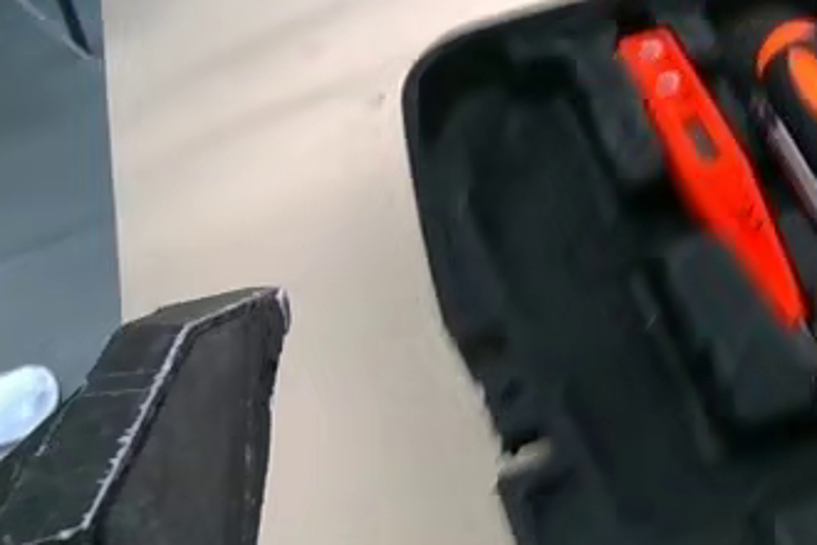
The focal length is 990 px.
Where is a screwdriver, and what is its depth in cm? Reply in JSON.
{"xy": [711, 172], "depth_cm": 25.2}
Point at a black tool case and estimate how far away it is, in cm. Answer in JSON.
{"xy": [677, 459], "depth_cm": 21.6}
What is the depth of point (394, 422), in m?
0.237
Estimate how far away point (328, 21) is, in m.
0.333
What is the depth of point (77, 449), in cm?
6.4
